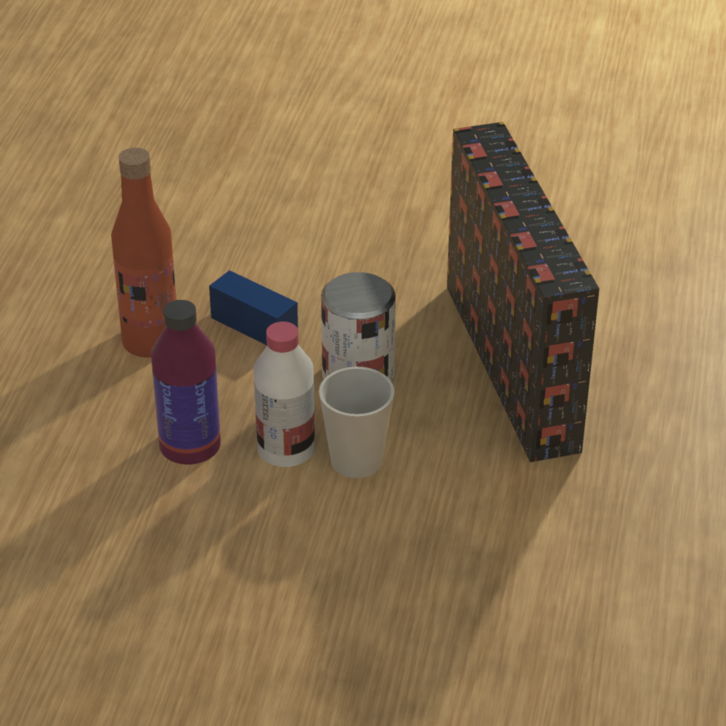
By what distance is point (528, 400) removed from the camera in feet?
5.980

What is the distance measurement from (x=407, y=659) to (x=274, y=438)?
0.913 ft

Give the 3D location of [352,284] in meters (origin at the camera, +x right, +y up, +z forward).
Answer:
(-0.010, 0.078, 1.889)

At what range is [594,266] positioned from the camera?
6.868 ft

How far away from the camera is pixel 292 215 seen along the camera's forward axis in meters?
2.165

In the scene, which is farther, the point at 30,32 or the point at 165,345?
the point at 30,32

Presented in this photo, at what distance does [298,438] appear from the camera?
5.993 ft

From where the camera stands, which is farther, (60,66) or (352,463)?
(60,66)

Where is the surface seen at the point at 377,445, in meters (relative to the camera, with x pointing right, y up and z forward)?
(0.014, -0.079, 1.810)

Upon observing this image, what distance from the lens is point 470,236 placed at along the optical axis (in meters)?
1.930

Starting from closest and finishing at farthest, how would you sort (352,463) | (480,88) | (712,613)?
(712,613)
(352,463)
(480,88)

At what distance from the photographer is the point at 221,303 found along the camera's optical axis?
6.553ft

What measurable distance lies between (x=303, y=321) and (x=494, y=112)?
1.527 ft

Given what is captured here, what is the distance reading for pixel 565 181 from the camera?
7.281ft

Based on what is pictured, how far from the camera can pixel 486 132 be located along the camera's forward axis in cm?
192.4

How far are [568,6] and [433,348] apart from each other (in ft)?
2.434

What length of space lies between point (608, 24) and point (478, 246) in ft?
2.310
